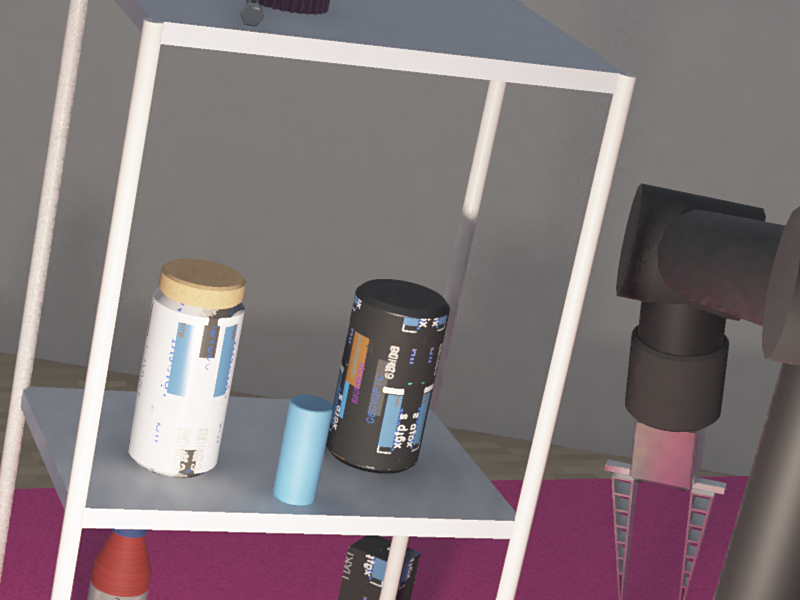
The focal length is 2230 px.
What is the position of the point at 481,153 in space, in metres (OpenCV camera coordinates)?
(0.059, -0.105, 1.608)

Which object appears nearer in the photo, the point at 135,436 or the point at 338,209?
the point at 135,436

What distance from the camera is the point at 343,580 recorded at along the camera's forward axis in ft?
5.875

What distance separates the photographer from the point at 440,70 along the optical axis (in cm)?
136.8

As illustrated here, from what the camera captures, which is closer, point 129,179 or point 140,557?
point 129,179

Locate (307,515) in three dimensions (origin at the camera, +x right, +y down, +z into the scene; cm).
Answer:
(-6.0, 14.0, 145.4)

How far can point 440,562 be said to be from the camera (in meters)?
2.198

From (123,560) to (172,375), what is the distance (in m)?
0.403

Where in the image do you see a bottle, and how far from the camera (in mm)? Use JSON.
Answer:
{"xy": [121, 567], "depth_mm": 1801}

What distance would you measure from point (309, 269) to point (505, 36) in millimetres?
2666

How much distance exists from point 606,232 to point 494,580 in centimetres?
197.7

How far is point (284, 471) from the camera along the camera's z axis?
1.459 metres

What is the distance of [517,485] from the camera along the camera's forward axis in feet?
7.934

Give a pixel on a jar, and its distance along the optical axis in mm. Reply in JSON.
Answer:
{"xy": [187, 368], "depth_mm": 1437}

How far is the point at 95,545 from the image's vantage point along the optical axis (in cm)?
208.8

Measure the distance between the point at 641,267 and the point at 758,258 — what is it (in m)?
0.283

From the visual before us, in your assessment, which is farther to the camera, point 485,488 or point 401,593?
point 401,593

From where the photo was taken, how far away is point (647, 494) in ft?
8.089

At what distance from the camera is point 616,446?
4242mm
